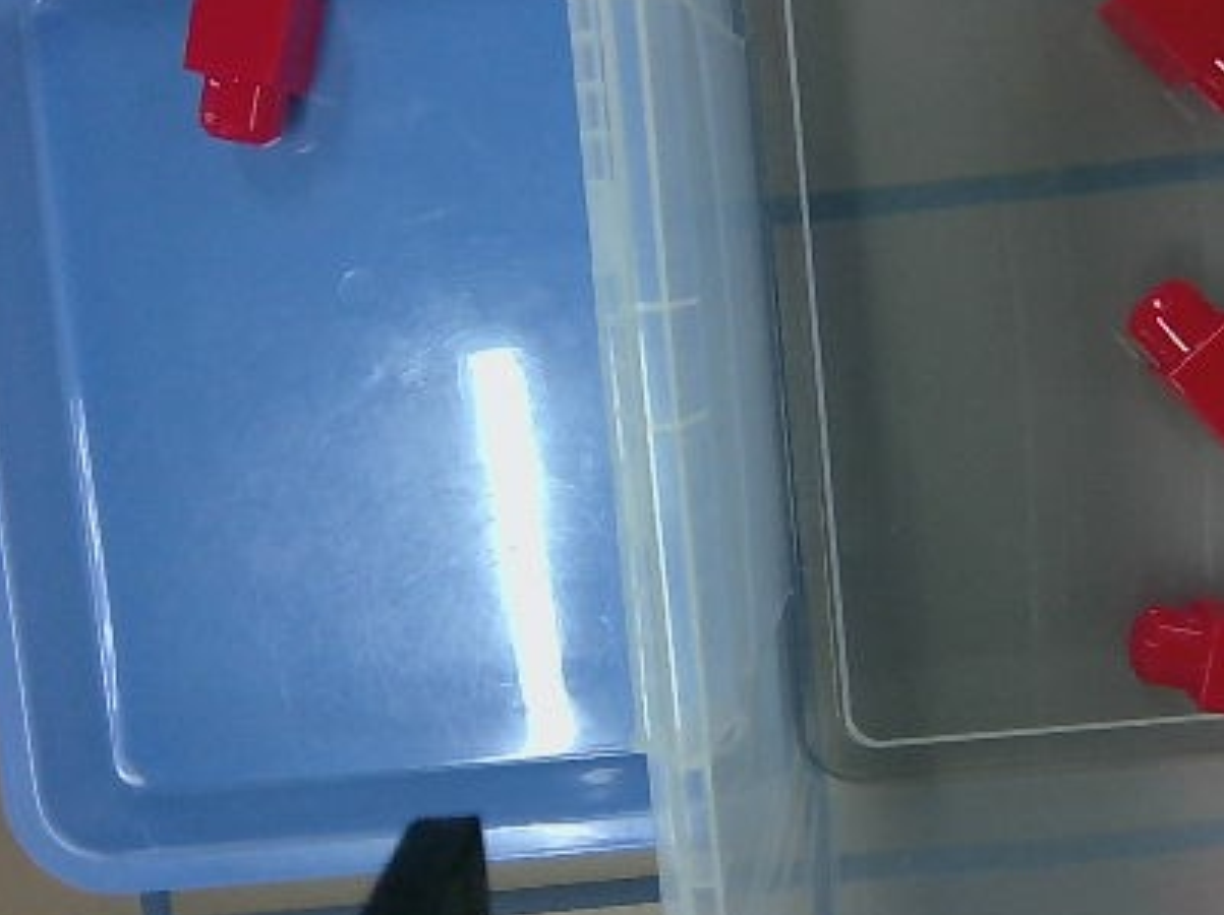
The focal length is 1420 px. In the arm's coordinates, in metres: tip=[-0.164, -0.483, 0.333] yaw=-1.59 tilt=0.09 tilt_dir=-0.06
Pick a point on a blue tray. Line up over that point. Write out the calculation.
Blue tray: pixel (282, 434)
Going straight down, the gripper lands at: (843, 473)
Error right in the image ≈ -0.197 m
Error up in the image ≈ 0.017 m
Image right, in the arm's axes = (cos(yaw), sin(yaw)) = (cos(-1.59), sin(-1.59)) = (-0.019, -1.000)
Image up, in the arm's axes = (-sin(yaw), cos(yaw)) = (1.000, -0.019)
Move = error right × image right + error up × image up = -0.197 × (-0.019, -1.000) + 0.017 × (1.000, -0.019) = (0.021, 0.197) m
Goal = tip + move = (-0.164, -0.483) + (0.021, 0.197) = (-0.143, -0.286) m
Distance to move = √(0.021² + 0.197²) = 0.198 m
Already lined up (within 0.02 m)? 0.198 ≥ 0.02, so no
